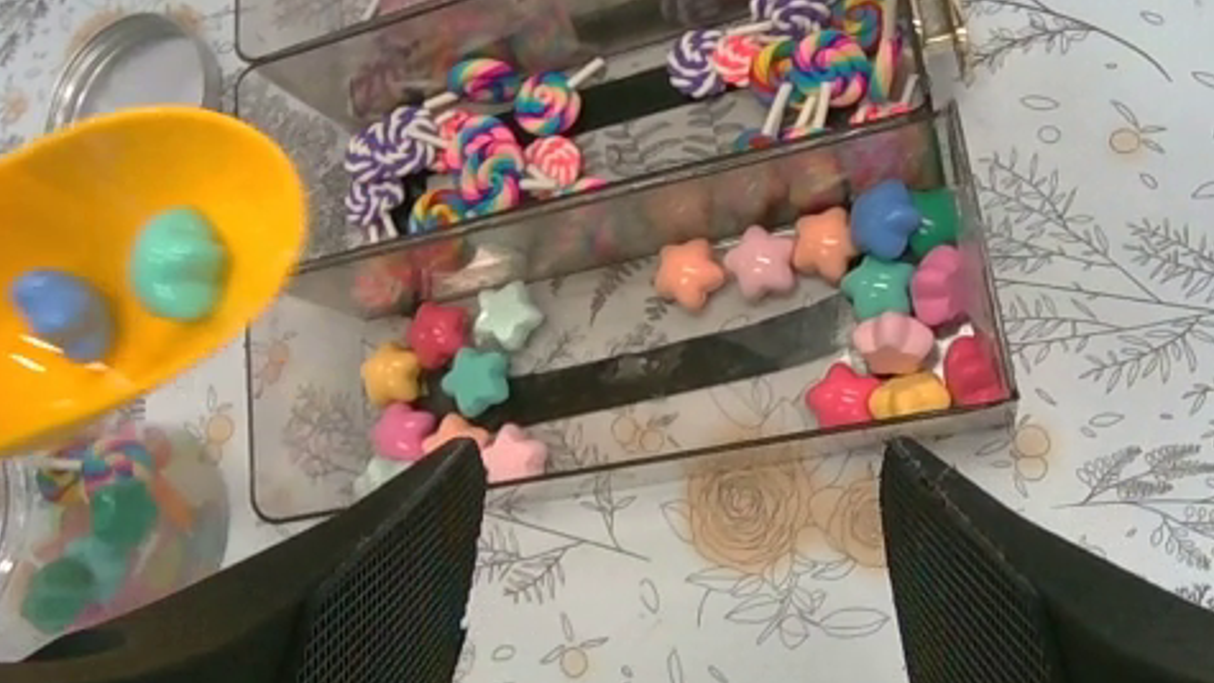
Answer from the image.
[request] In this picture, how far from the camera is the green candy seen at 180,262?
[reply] 20 cm
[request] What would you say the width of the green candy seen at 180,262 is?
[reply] 2 cm
